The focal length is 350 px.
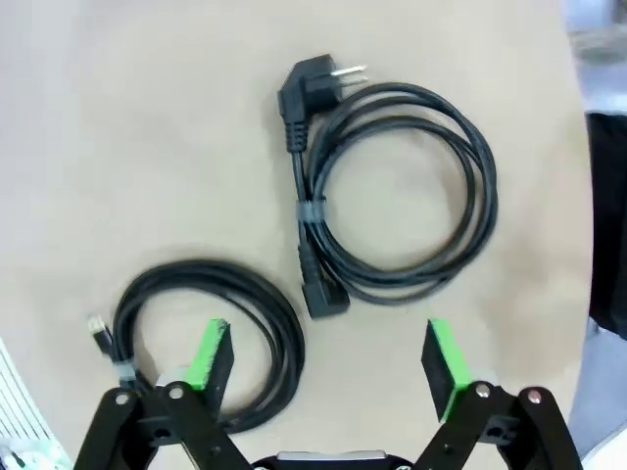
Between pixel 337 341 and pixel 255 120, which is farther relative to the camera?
pixel 337 341

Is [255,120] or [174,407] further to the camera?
[255,120]

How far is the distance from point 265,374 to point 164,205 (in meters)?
0.151

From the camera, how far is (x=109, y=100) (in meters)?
0.212

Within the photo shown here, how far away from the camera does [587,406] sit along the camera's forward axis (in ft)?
4.506

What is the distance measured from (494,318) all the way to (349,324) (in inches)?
5.25

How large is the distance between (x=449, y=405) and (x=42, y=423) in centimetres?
39.4

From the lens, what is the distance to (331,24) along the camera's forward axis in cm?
21.8

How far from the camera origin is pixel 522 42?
23.3cm

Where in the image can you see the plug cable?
(312, 211)

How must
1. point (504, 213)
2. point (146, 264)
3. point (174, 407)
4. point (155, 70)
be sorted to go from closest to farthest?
point (174, 407), point (155, 70), point (146, 264), point (504, 213)

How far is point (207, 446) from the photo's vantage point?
0.073 meters

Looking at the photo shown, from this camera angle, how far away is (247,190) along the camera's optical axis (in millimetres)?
238

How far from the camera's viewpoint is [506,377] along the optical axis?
0.301 m

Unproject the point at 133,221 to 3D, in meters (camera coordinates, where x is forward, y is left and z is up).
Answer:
(0.233, 0.131, 0.015)

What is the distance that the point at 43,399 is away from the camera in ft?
0.834

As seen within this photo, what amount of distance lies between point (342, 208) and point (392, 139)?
0.061 meters

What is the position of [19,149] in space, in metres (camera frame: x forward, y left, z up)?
(0.208, 0.240, 0.076)
